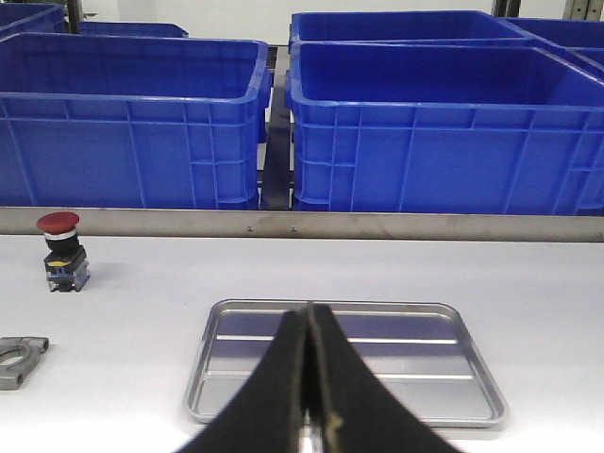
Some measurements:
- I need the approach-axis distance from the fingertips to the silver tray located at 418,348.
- 23.7 cm
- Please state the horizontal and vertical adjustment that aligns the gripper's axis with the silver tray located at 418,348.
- 10.1 cm to the right / 17.8 cm down
